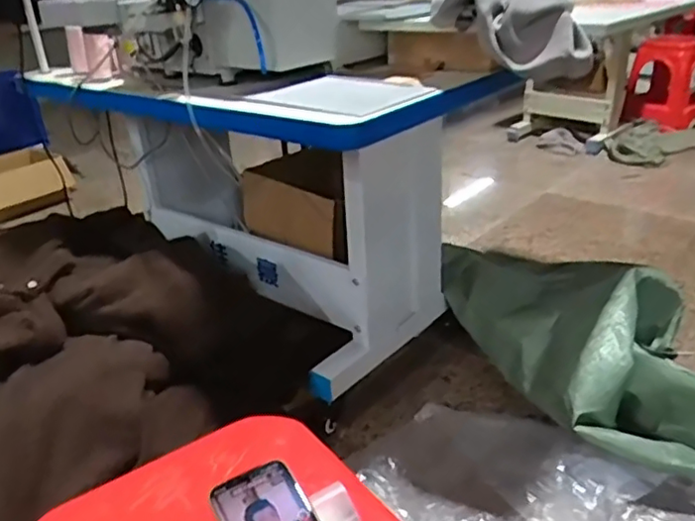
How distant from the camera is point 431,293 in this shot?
1.58 m

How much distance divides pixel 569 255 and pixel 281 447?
1836 millimetres

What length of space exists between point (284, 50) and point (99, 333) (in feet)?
2.09

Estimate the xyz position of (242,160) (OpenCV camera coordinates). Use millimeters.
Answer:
(-412, -391, 2423)

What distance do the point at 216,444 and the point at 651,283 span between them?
1.11 m

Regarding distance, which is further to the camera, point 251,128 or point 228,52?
point 228,52

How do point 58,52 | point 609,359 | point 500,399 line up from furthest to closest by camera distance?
point 58,52 > point 500,399 > point 609,359

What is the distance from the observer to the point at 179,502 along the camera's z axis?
23.27 inches

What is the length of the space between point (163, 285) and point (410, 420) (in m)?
0.70

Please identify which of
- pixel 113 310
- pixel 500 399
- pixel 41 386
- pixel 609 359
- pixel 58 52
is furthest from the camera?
pixel 58 52

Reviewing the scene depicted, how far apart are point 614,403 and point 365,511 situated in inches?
33.05

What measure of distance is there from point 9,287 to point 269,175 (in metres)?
0.78

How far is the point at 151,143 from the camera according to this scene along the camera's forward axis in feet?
5.79

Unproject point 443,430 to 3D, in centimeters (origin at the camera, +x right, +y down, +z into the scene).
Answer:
(21.8, 38.6, 140.2)

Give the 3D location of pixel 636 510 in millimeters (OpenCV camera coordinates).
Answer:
(539, 468, 1155)

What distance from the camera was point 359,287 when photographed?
53.67 inches

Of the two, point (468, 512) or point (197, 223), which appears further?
point (197, 223)

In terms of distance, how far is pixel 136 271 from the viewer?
111.3 cm

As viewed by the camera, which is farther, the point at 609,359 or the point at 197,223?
the point at 197,223

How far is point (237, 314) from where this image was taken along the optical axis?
1.39 m

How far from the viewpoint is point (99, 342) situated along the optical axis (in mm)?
1081

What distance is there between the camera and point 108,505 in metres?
0.58

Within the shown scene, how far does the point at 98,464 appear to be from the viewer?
0.92 m
